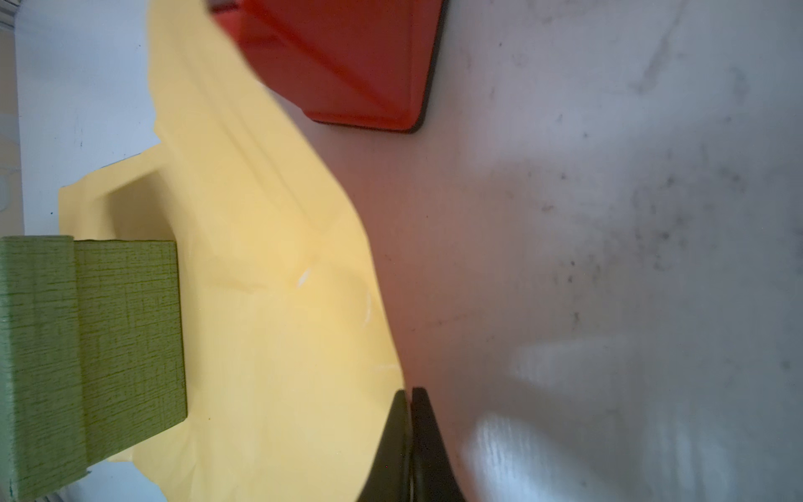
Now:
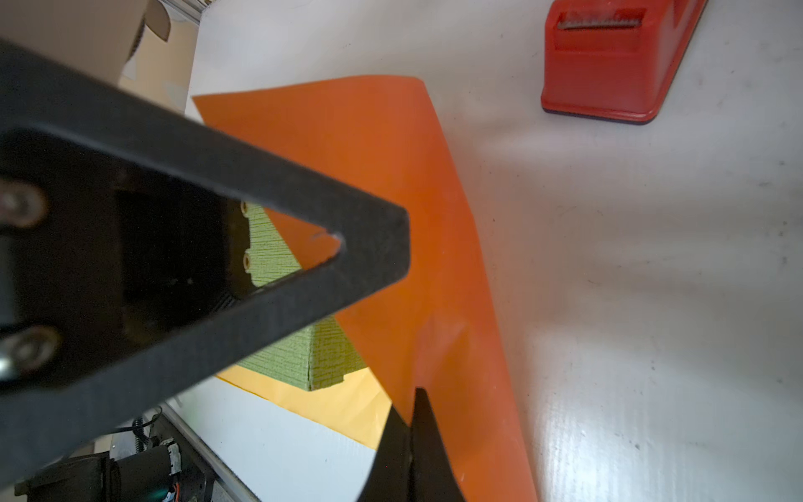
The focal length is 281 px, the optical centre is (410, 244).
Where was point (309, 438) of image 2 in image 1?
out of view
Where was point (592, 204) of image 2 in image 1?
[377, 247]
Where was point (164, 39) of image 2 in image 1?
out of view
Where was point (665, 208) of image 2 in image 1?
[449, 249]
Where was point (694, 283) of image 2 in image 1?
[488, 351]
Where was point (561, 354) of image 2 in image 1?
hidden
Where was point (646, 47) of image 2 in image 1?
[289, 35]
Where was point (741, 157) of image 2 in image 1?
[520, 171]
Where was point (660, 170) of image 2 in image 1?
[439, 195]
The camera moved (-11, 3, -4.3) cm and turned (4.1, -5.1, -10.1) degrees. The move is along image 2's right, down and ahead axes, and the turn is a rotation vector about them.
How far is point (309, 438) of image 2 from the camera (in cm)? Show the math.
Same point in image 1: out of view, so can't triangulate
Depth by eye ~ 26.8 cm
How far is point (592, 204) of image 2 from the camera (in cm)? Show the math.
Same point in image 1: (377, 247)
Lens distortion: small
With the camera's turn undone = (377, 247) rotated by (-4.1, 5.1, 10.1) degrees = (400, 263)
Parallax in x = 400 - 592 = -192 px
Pixels from centre = 400 - 410 = -10 px
Depth = (focal length * move right - pixels from centre * move ahead) / parallax = (281 * (-11) - (-10) * (-4.3)) / (-192) = (-3091 - 43) / (-192) = -3134 / (-192) = 16.3 cm
